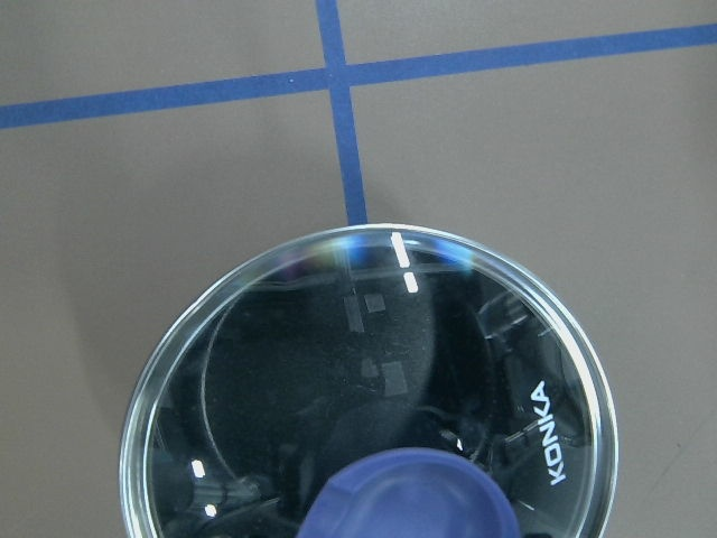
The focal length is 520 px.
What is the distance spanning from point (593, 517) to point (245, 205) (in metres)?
0.21

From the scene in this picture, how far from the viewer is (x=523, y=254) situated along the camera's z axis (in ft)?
0.89

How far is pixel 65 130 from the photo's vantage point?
242 millimetres

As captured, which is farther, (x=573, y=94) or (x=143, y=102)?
(x=573, y=94)

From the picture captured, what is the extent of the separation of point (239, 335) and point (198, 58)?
13.1 cm

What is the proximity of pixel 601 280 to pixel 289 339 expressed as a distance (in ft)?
0.55

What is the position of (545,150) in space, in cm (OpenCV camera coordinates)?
(9.6, -6.2, 26.7)

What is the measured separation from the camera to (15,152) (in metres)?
0.24

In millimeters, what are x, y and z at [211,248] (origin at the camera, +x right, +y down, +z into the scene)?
(-72, -11, 255)

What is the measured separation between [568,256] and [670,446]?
12.8 cm

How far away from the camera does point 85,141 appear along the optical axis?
9.59 inches

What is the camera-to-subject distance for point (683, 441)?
11.62 inches

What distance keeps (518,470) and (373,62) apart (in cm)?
20.4

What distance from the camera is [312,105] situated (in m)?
0.25

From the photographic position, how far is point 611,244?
0.28 metres

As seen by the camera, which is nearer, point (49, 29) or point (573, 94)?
point (49, 29)

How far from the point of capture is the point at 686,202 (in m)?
0.28

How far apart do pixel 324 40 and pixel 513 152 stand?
0.358ft

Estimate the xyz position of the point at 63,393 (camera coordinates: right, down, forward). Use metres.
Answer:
(-0.146, 0.061, 0.256)

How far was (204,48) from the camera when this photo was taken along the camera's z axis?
244 mm

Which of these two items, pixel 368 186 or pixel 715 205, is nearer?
pixel 368 186
